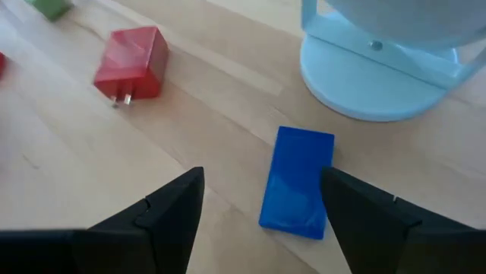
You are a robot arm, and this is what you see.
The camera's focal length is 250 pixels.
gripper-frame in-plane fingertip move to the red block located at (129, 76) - 3.8 inches left, then 1.3 inches up.
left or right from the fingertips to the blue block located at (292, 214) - Right.
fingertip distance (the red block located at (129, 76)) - 5.5 inches.
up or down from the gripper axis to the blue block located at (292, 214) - Down.
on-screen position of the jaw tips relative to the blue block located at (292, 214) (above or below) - Above.
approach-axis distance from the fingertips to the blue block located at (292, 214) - 0.6 inches.
